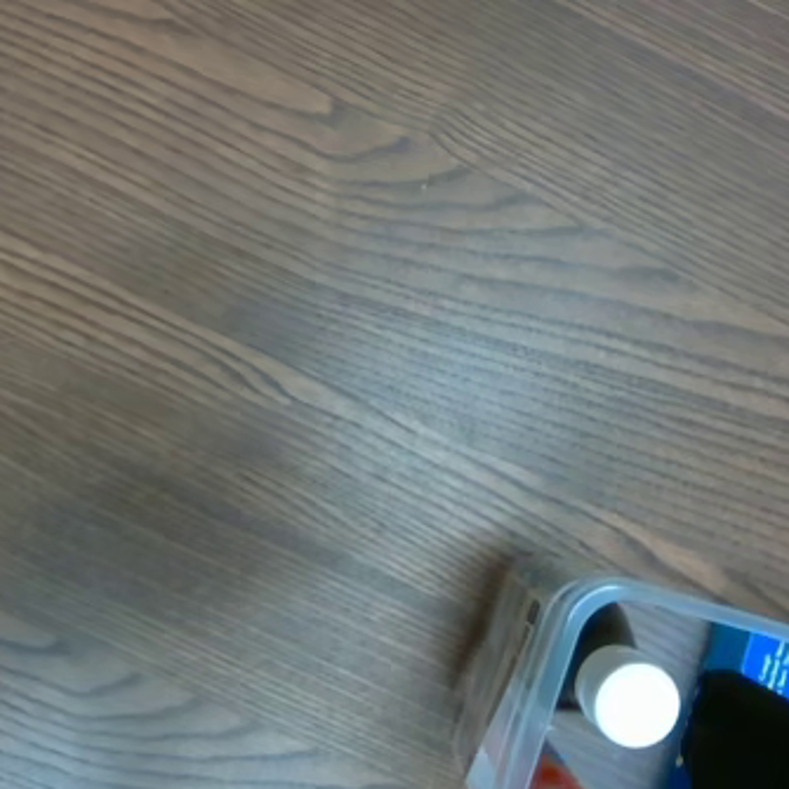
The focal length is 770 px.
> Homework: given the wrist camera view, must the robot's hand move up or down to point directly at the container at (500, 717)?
down
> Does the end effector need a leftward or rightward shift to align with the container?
right
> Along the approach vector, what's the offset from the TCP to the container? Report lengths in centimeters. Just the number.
14.8
